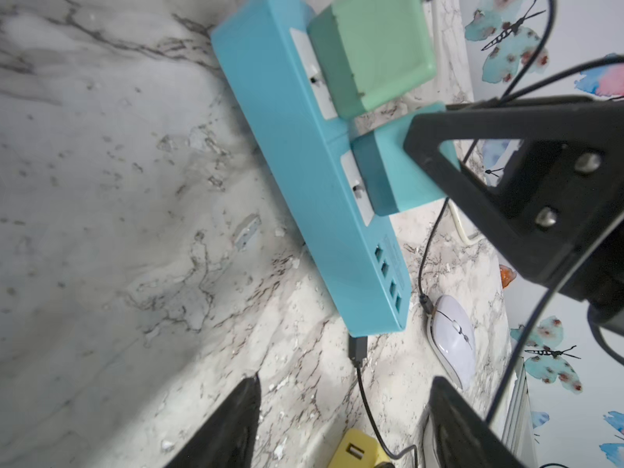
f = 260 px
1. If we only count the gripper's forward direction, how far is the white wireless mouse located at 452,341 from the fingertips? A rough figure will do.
~12 cm
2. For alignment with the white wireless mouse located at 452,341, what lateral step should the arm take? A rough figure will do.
11 cm to the right
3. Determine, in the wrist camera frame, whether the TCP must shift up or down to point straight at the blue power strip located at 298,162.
up
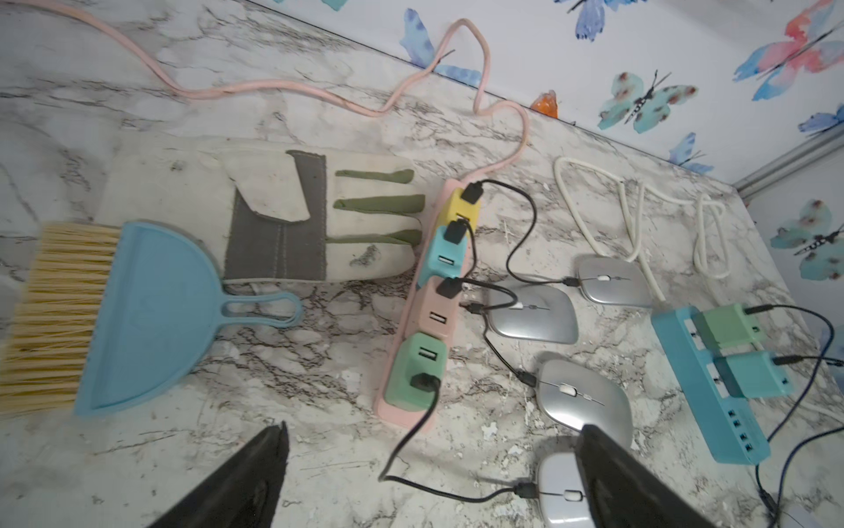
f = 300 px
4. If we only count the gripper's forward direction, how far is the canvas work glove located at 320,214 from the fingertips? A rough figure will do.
~20 cm
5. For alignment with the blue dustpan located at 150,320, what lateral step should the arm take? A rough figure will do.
19 cm to the left
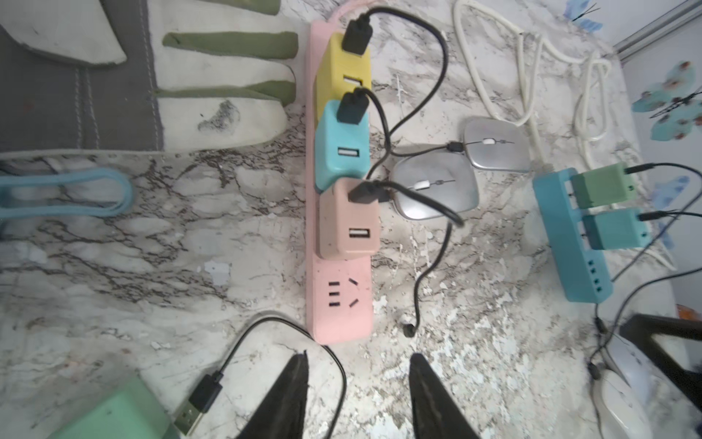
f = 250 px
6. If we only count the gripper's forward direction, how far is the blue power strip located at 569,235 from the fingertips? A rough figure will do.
~21 cm
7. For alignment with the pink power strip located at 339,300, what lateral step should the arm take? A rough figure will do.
1 cm to the left
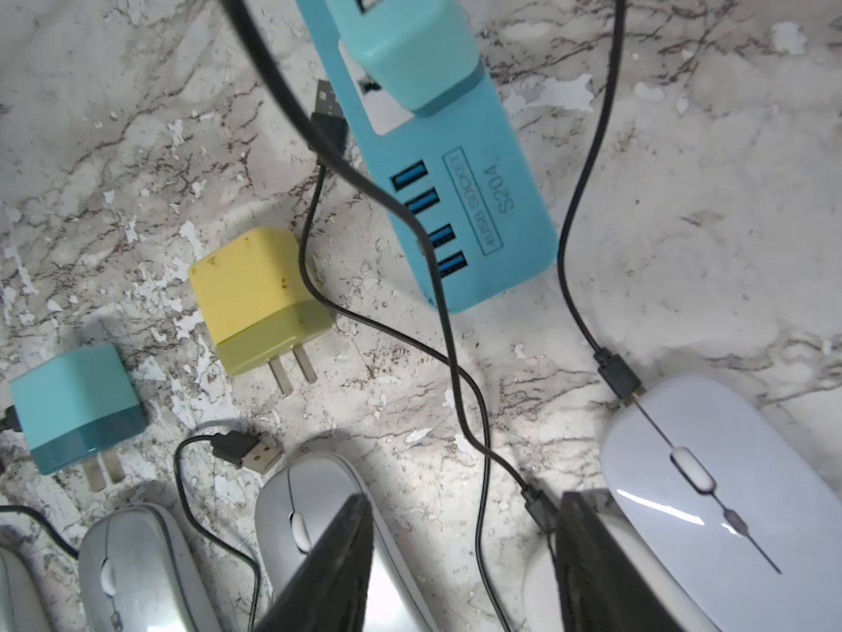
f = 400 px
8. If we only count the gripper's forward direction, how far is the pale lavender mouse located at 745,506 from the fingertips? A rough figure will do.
~3 cm
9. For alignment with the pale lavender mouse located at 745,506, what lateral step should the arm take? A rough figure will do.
10 cm to the right
